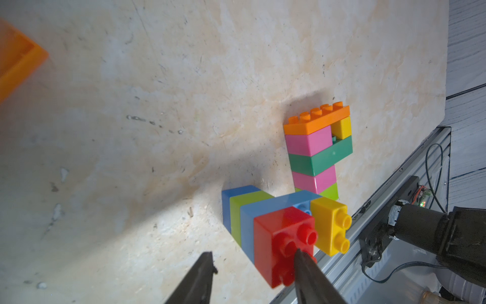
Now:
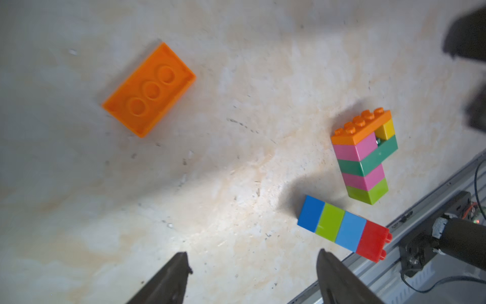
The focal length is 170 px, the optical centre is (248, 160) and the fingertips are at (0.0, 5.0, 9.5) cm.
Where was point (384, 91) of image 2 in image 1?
[340, 76]
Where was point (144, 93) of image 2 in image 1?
out of view
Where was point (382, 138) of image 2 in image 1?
[338, 136]
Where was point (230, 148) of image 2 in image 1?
[137, 159]
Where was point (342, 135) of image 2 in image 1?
[294, 123]
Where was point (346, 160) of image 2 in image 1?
[297, 155]
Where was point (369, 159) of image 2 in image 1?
[321, 156]
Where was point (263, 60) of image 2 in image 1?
[177, 29]
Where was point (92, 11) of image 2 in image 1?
out of view
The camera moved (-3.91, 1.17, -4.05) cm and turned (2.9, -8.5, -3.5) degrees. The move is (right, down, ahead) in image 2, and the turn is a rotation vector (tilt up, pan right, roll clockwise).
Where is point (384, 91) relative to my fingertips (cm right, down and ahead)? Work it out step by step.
Same point in image 1: (340, 76)
Lens distortion: small
With the camera's turn undone = (340, 76) rotated by (-2.9, 8.5, 3.5) degrees = (378, 86)
Parallax in x = 378 - 384 = -6 px, too small to triangulate
Depth by eye ≈ 22.6 cm
Right of the camera ≈ 18.1 cm
Down from the camera ≈ -8.8 cm
From the fingertips = (right, down, depth) - fingertips = (18.1, -8.8, 22.6) - (0.0, 5.0, 9.5) = (18.1, -13.8, 13.1) cm
Between the fingers? no
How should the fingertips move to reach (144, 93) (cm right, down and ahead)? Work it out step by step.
Same point in image 1: out of view, so can't triangulate
Depth by eye ≈ 12.5 cm
Right of the camera ≈ -7.7 cm
Down from the camera ≈ -4.7 cm
From the fingertips = (right, down, depth) - fingertips = (-7.7, -4.7, 12.5) - (0.0, 5.0, 9.5) = (-7.7, -9.7, 3.0) cm
Between the fingers? no
